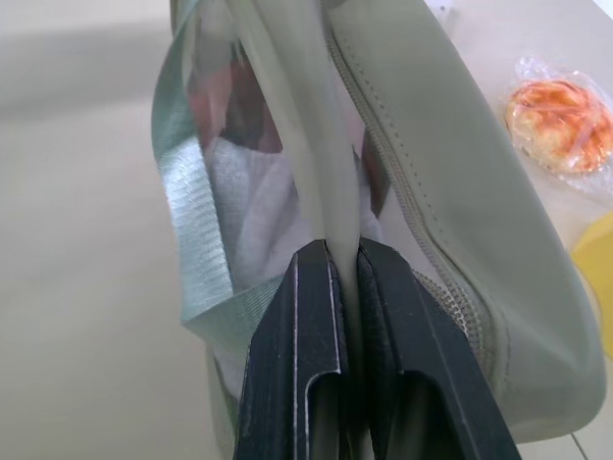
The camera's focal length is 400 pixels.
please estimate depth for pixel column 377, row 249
0.08 m
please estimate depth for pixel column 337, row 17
0.12 m
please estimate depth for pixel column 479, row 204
0.11 m
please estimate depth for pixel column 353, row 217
0.09 m
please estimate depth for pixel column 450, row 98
0.11 m
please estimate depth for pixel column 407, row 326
0.06 m
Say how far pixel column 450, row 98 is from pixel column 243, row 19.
0.06 m
